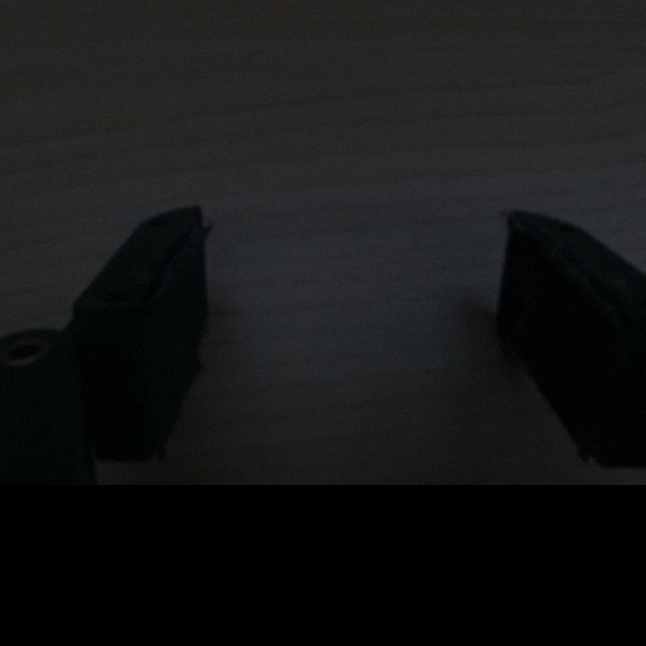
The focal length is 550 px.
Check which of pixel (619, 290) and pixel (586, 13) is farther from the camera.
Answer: Pixel (586, 13) is the farther one.
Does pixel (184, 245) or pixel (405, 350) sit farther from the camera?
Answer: Pixel (405, 350).
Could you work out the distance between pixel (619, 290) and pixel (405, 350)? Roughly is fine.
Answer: It's about 45 mm.
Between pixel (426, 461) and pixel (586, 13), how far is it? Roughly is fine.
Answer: Somewhere around 130 mm.
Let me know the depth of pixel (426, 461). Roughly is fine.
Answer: Approximately 97 mm.
